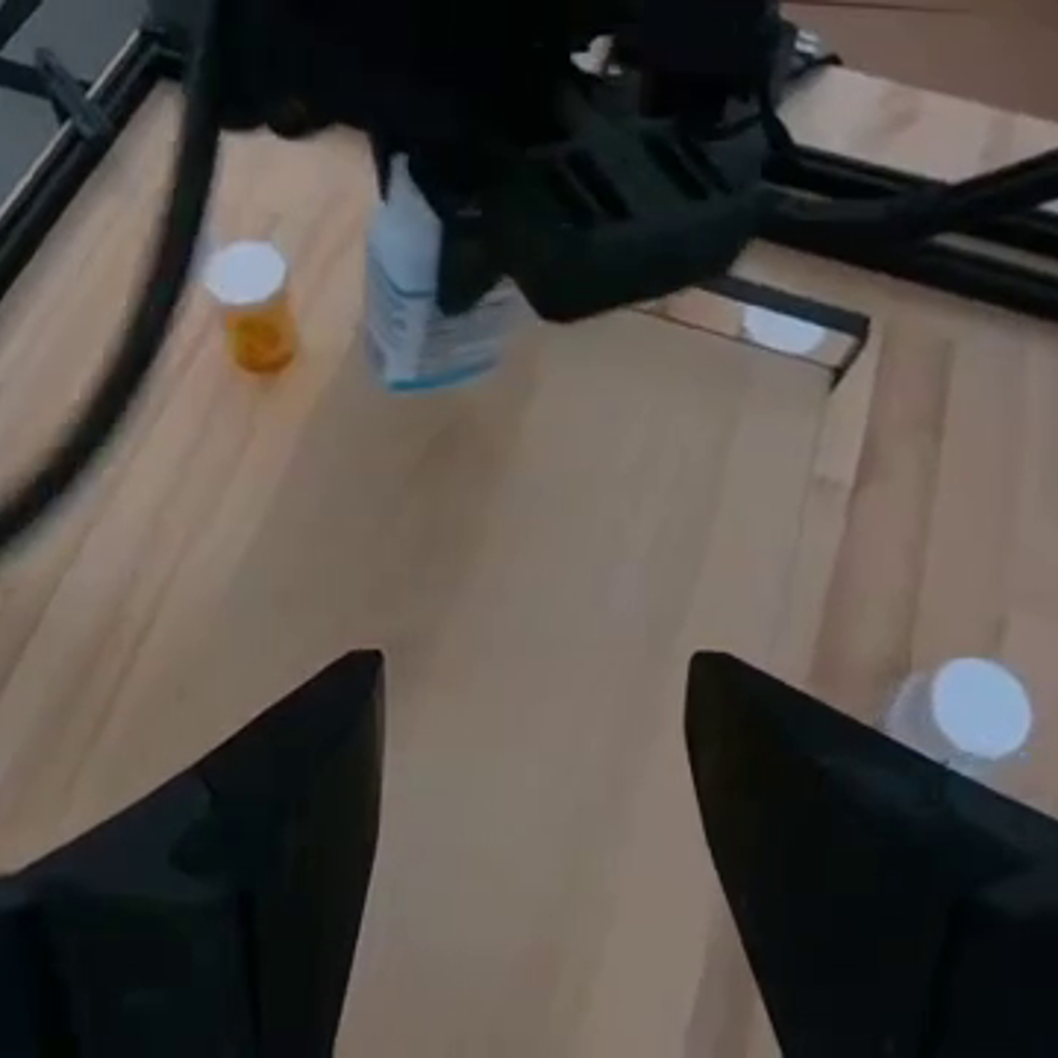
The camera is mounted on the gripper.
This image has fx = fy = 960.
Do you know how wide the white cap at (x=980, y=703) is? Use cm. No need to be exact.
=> It measures about 4 centimeters.
